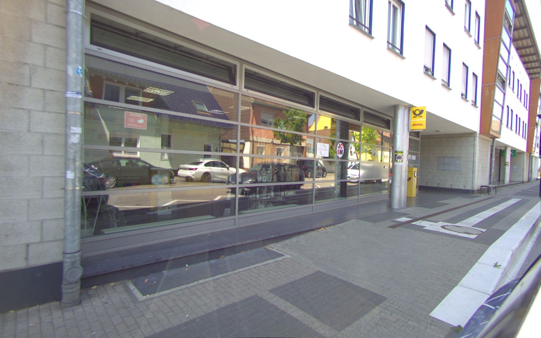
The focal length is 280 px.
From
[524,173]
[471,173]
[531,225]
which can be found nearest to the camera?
[531,225]

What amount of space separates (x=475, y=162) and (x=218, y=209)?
527 inches

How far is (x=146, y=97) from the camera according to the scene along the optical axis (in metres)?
7.44

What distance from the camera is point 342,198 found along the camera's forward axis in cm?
840

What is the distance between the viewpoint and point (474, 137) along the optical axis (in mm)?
14039

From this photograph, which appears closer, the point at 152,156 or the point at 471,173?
the point at 152,156

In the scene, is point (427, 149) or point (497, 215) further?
point (427, 149)

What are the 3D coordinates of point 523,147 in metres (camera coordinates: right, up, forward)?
(22.29, 1.56, 24.33)

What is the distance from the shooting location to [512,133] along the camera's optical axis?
20.1 meters

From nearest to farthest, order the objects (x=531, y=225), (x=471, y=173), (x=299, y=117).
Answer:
(x=531, y=225) → (x=299, y=117) → (x=471, y=173)

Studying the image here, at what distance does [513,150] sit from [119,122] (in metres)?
30.4

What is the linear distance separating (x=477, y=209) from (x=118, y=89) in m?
10.6

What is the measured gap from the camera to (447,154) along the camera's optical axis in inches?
588

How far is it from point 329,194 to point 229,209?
3.21m

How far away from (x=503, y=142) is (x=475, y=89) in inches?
365

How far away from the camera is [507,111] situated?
18.7 m

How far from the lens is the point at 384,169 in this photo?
10184 millimetres

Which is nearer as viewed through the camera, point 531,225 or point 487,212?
point 531,225

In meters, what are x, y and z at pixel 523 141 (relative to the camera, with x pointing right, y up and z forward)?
(22.20, 2.04, 24.24)

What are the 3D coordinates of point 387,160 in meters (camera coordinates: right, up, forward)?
(4.58, 0.18, 10.59)

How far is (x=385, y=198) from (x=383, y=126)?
2.57 meters

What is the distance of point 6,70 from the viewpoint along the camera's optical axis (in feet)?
8.06

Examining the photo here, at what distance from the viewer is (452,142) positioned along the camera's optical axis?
1476cm
